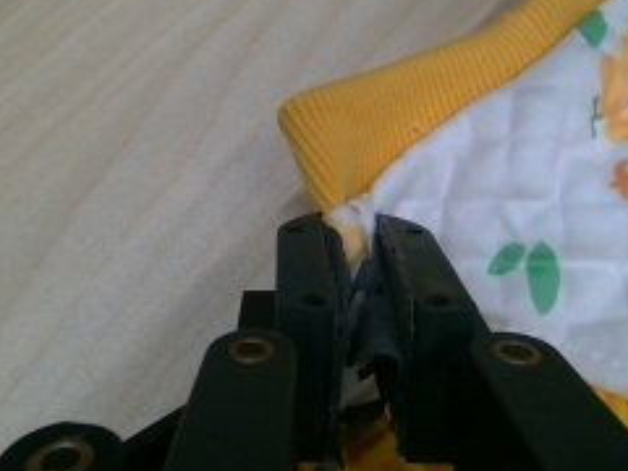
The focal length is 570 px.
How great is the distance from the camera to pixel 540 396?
0.064 m

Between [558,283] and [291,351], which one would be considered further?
[558,283]

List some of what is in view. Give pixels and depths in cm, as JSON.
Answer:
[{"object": "cloth", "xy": [480, 168], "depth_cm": 10.3}]

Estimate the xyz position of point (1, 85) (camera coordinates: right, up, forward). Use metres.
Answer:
(-0.076, 0.037, 0.135)

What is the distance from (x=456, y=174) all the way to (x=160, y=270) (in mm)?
65

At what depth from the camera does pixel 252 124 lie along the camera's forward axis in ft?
0.439

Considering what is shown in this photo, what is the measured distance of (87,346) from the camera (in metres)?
0.117

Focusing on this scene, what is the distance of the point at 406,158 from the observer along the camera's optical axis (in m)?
0.105

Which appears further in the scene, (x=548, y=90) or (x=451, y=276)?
(x=548, y=90)

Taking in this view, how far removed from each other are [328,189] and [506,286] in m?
0.036

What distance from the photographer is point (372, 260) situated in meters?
0.098

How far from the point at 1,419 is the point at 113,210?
48 millimetres

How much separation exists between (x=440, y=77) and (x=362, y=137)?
0.71 inches

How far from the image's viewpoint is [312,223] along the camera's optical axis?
0.328ft

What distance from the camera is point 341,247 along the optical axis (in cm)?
9.7

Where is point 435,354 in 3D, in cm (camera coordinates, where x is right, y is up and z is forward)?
(1.6, -1.6, 7.6)

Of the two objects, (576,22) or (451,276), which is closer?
(451,276)

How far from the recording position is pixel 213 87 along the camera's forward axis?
5.37 inches
